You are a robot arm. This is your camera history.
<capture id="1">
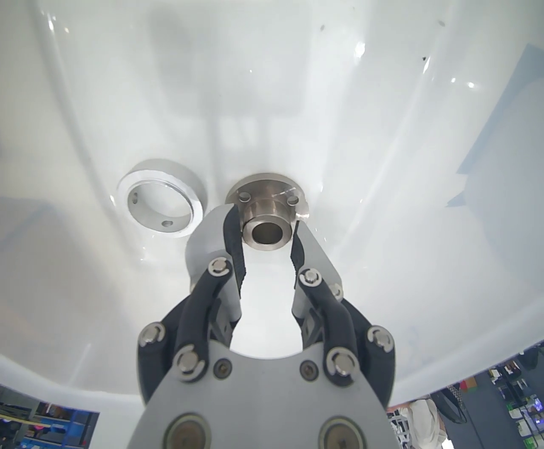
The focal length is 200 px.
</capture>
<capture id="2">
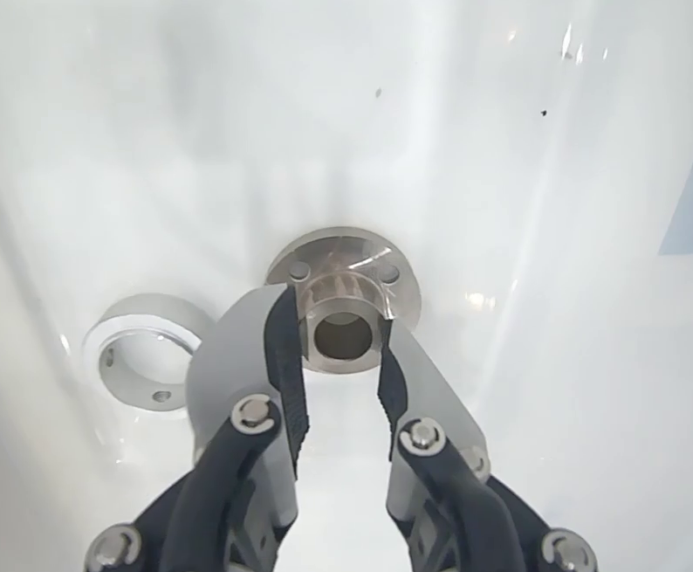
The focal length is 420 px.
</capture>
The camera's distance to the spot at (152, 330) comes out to 139 mm.
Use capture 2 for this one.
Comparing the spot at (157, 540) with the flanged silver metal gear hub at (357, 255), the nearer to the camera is the spot at (157, 540).
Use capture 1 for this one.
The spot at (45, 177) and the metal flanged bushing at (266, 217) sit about 139 mm from each other.
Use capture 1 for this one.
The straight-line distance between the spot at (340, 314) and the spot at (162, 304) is 195 mm.
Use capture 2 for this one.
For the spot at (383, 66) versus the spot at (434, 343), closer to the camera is the spot at (383, 66).
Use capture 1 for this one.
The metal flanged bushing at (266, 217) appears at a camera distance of 121 mm.
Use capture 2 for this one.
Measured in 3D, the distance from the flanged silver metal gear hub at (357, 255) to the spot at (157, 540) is 97 mm.
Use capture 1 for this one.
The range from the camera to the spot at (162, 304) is 208 mm.
